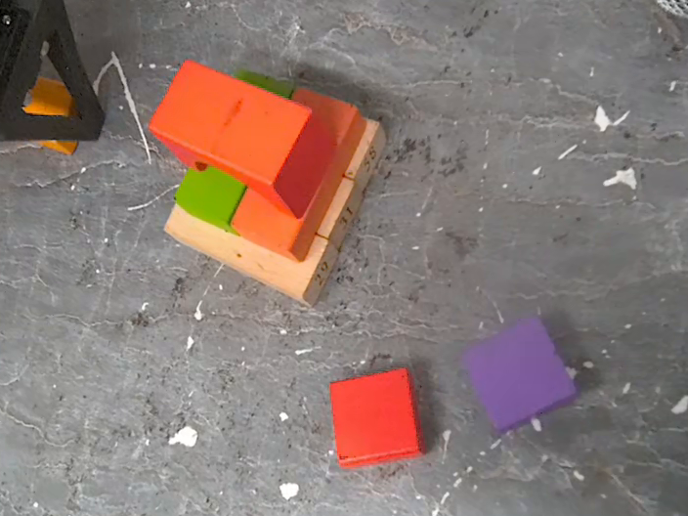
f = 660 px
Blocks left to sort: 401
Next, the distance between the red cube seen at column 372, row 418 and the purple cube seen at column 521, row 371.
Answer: 5.5 cm
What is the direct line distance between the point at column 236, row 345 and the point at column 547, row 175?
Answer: 14.2 cm
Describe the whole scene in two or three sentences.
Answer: Several coloured blocks sit on a mottled grey surface with white flecks and scratches. Some are stacked on bare wooden pieces, while a red block and a purple block lie apart from the stack. A black part juts in at the upper left, with something orange partly visible behind it.
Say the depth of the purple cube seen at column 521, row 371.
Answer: 22.6 cm
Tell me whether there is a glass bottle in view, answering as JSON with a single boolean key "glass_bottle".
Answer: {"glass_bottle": false}
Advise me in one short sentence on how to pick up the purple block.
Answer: Grip it gently by two opposite sides, with the jaws turned to line up with its faces, and lift straight up.
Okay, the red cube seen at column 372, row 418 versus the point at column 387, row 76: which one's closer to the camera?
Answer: the red cube seen at column 372, row 418
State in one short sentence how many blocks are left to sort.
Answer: There are 401 blocks left to sort.
